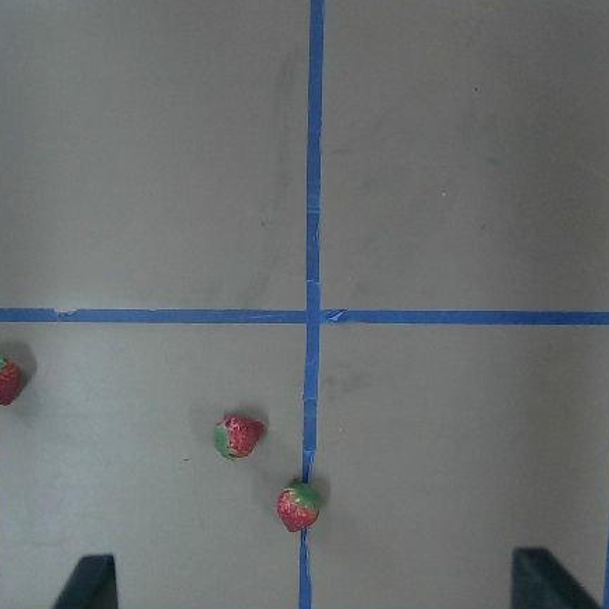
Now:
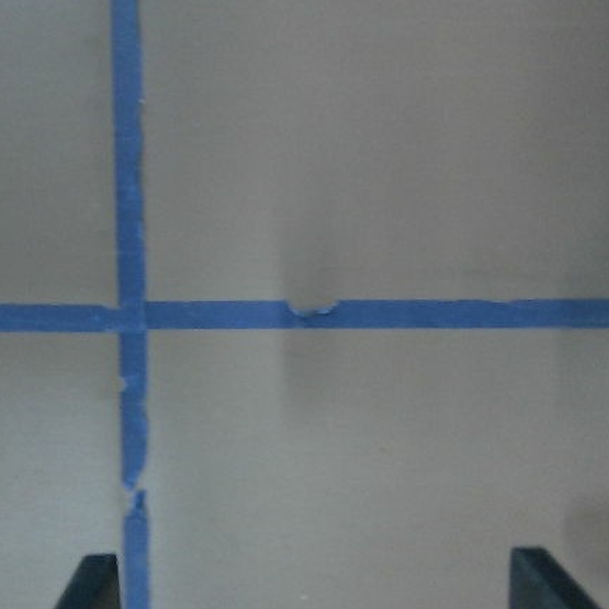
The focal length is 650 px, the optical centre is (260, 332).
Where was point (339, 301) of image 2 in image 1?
[78, 308]
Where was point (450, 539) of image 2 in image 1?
[134, 423]
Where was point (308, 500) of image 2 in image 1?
[66, 404]
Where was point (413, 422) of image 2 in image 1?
[114, 365]
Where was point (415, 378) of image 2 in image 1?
[114, 345]
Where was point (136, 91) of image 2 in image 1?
out of view
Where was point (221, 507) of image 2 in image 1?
[24, 408]
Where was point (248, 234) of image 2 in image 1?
[35, 277]
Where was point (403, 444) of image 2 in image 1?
[110, 376]
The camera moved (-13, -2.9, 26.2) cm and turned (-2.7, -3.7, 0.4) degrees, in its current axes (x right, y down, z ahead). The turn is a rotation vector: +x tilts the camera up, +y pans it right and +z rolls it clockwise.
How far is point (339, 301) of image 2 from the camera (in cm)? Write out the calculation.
Match in image 1: (78, 308)
Lens distortion: small
With the camera's turn undone = (78, 308) rotated by (2.7, 3.7, -0.4) degrees = (122, 279)
Shift in x = 122 - 339 = -217 px
Pixels from centre = 122 - 260 = -138 px
Depth = (focal length · move right - pixels from centre · move ahead) / shift = (650 · (-13) - (-138) · 26.2) / (-217) = (-8450 - (-3615.6)) / (-217) = -4834.4 / (-217) = 22.3 cm
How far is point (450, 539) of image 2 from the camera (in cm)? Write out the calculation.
Match in image 1: (134, 423)
Lens distortion: small
With the camera's turn undone = (134, 423) rotated by (2.7, 3.7, -0.4) degrees = (178, 392)
Shift in x = 178 - 450 = -272 px
Pixels from centre = 178 - 260 = -82 px
Depth = (focal length · move right - pixels from centre · move ahead) / shift = (650 · (-13) - (-82) · 26.2) / (-272) = (-8450 - (-2148.4)) / (-272) = -6301.6 / (-272) = 23.2 cm
